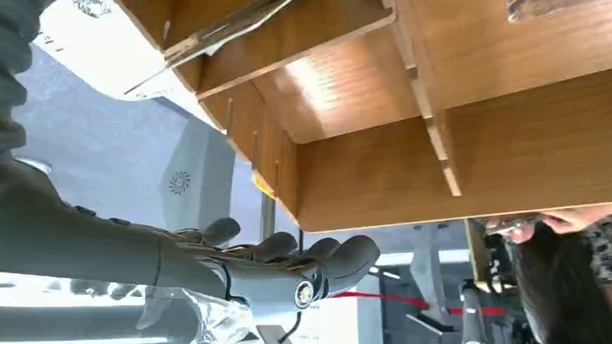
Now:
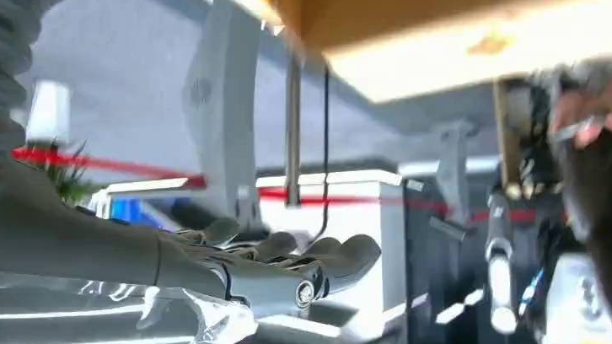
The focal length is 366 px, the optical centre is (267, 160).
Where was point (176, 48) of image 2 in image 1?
[159, 136]
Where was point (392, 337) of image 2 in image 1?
out of view
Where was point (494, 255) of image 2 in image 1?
out of view
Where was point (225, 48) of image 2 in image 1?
[206, 143]
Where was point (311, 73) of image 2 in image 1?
hidden
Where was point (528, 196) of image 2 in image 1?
[498, 292]
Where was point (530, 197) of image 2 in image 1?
[501, 294]
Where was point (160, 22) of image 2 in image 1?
[146, 113]
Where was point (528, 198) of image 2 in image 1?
[499, 294]
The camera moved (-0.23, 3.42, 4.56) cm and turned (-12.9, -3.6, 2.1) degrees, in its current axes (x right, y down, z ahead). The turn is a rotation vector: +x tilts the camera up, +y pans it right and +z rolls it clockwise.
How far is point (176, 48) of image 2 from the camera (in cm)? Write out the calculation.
Same point in image 1: (159, 136)
Lens distortion: small
Corrected for the turn = (159, 136) rotated by (12.9, 3.6, -2.1) degrees = (178, 55)
Disparity in y = 55 - 48 = 7 px, too small to triangulate
Depth ≈ 217.7 cm
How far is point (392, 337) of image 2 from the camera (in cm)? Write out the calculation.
Same point in image 1: out of view, so can't triangulate
Depth ≈ 317.0 cm
